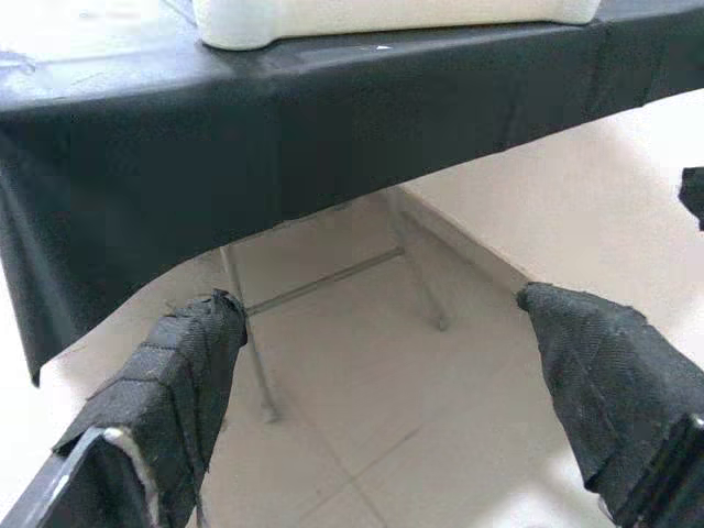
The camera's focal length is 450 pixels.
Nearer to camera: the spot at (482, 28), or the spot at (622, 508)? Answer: The spot at (622, 508).
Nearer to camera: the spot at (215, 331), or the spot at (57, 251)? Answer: The spot at (215, 331).
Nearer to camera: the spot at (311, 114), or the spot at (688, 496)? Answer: The spot at (688, 496).
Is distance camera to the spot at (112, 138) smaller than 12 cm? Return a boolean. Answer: False
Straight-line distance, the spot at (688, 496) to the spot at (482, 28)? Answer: 37.7 cm.
